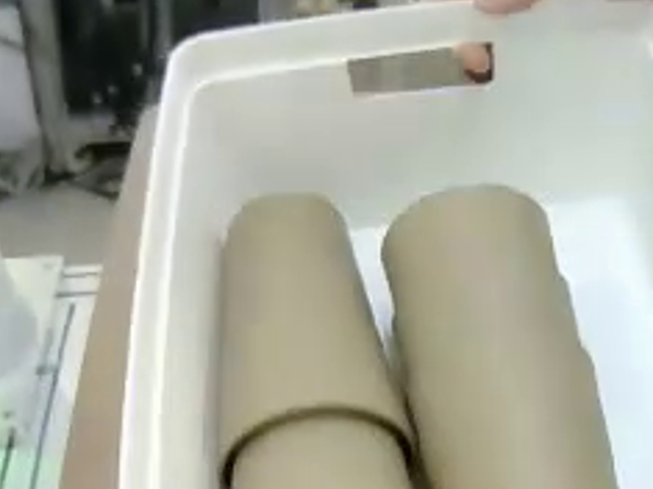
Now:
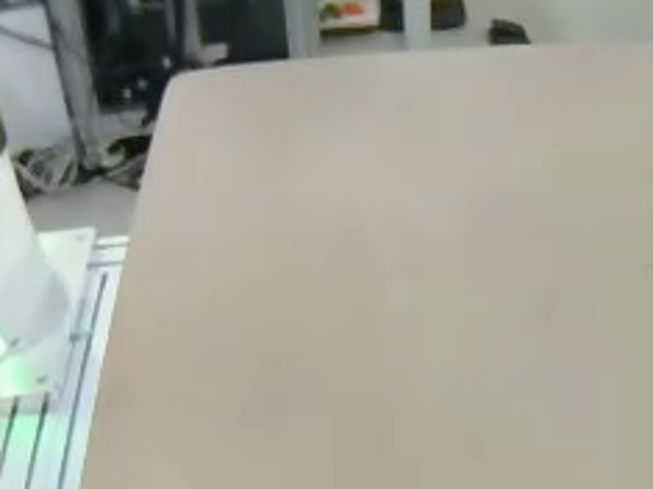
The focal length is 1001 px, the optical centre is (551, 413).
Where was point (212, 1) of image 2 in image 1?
[186, 6]
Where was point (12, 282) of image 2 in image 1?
out of view
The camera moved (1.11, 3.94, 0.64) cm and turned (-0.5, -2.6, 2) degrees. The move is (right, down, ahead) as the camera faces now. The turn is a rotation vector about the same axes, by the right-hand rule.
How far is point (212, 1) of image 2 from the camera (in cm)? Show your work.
In image 1: (186, 6)
Lens distortion: too large to triangulate
Estimated depth ≈ 254.2 cm
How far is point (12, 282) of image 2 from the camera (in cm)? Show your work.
In image 1: out of view, so can't triangulate
Estimated depth ≈ 80.5 cm
